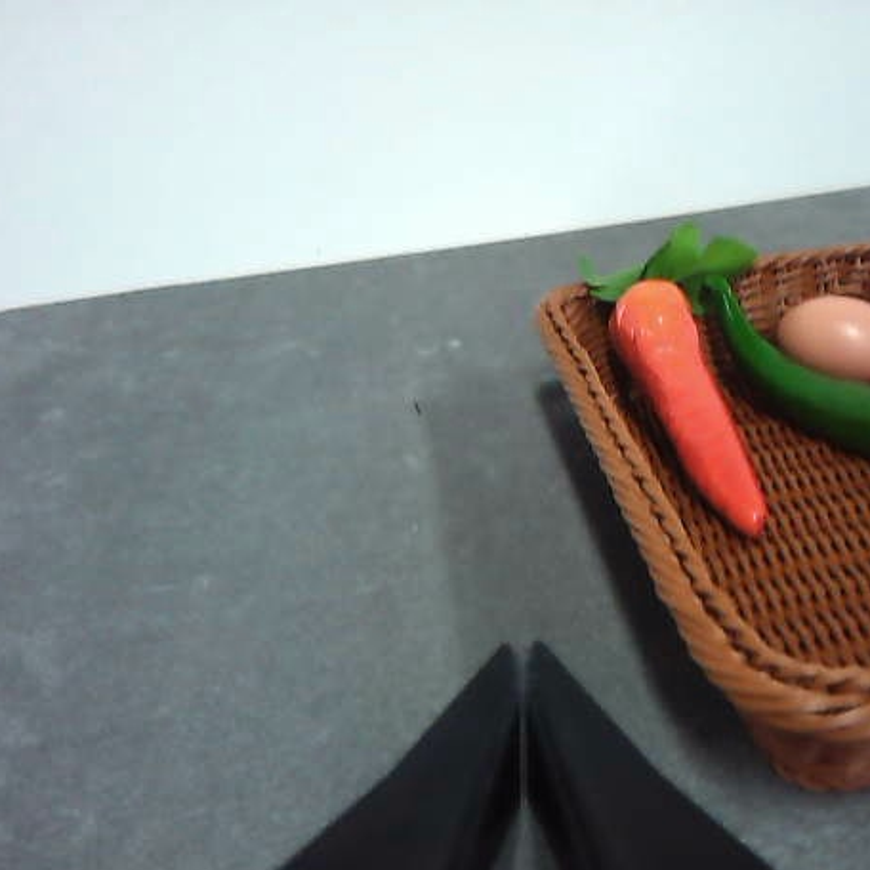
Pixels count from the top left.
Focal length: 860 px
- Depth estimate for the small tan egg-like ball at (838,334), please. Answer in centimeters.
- 41.0 centimeters.
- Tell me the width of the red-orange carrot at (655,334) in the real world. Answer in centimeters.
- 2.8 centimeters.
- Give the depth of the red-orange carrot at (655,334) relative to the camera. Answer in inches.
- 15.4 inches.
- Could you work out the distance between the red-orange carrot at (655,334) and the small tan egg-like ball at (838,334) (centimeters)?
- 9.1 centimeters.
